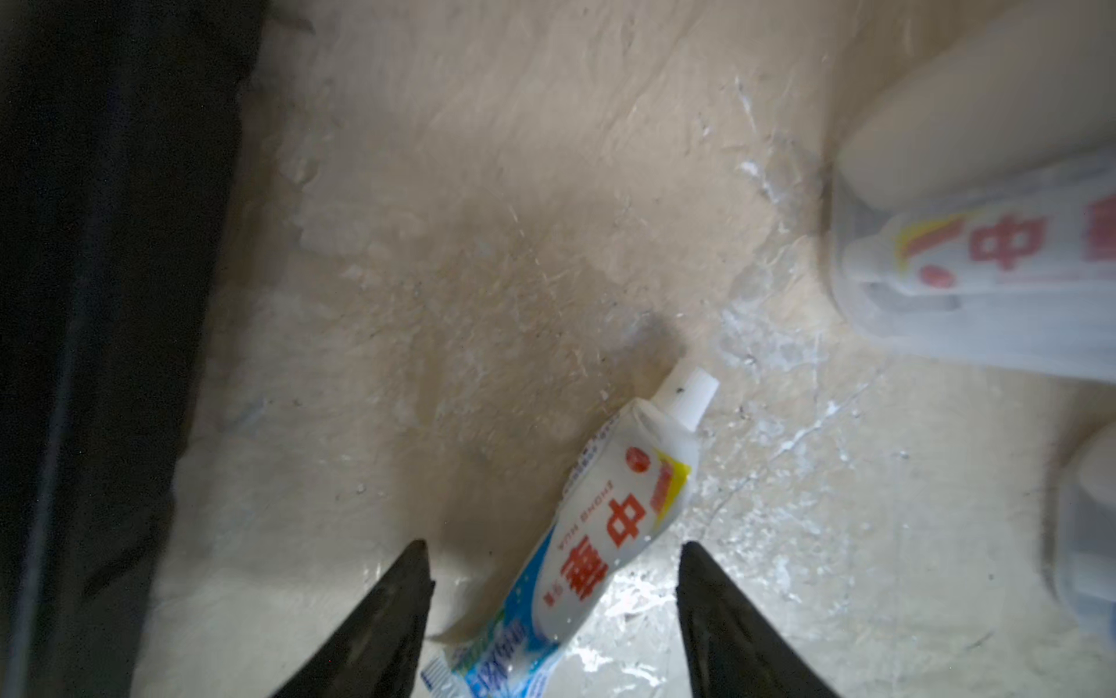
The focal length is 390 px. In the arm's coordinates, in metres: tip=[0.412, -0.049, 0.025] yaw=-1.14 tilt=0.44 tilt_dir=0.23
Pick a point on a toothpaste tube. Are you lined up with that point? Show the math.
Toothpaste tube: at (625, 492)
Going straight down, the gripper lands at: (555, 566)
Error right in the picture ≈ 0.016 m
Error up in the picture ≈ 0.017 m
Picture right, in the arm's axes = (cos(yaw), sin(yaw)) = (cos(-1.14), sin(-1.14)) = (0.418, -0.909)
Picture up, in the arm's axes = (-sin(yaw), cos(yaw)) = (0.909, 0.418)
Move = error right × picture right + error up × picture up = 0.016 × (0.418, -0.909) + 0.017 × (0.909, 0.418) = (0.022, -0.007) m
Target = tip + move = (0.412, -0.049) + (0.022, -0.007) = (0.434, -0.056) m
Length of the move = √(0.022² + (-0.007)²) = 0.023 m
Lined up (within 0.02 m)? 0.023 ≥ 0.02, so no
